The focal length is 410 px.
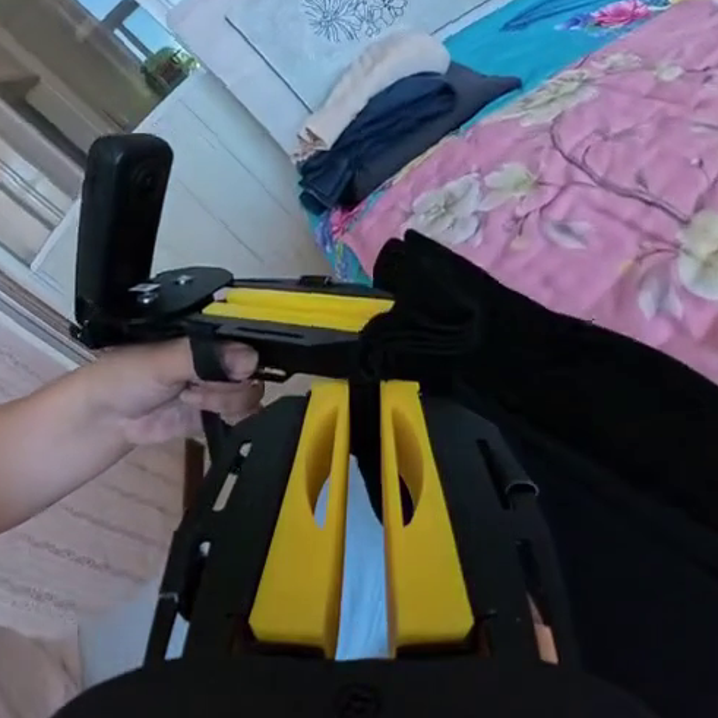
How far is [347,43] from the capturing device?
0.81 m

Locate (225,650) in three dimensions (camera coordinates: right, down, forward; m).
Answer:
(-0.021, 0.044, 0.052)

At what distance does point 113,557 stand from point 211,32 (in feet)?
4.45

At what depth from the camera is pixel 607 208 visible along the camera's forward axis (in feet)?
0.98

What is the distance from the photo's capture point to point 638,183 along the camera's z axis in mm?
289

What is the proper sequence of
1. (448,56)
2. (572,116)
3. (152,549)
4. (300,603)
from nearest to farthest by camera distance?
(300,603) < (572,116) < (448,56) < (152,549)

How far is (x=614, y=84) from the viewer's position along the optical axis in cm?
40.1

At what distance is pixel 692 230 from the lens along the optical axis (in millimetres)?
236

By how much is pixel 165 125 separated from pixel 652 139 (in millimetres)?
1113

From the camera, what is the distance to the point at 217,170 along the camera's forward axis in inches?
41.75

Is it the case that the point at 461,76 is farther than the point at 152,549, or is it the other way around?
the point at 152,549

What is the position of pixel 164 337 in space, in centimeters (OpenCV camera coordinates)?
(-9.3, -1.1, 18.3)

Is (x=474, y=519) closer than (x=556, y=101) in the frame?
Yes

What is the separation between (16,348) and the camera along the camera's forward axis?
41.24 inches

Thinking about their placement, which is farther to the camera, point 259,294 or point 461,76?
point 461,76

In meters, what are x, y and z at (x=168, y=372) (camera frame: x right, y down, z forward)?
(-0.091, 0.005, 0.184)

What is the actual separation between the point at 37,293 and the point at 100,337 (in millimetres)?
1312

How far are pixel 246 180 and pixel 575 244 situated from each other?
1038mm

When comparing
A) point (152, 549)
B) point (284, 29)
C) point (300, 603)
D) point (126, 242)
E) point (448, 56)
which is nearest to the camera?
point (300, 603)

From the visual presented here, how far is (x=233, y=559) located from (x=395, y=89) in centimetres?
65.4

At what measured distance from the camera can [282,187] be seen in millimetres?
1158

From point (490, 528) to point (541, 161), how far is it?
422 millimetres

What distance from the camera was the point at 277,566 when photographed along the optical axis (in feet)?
0.22
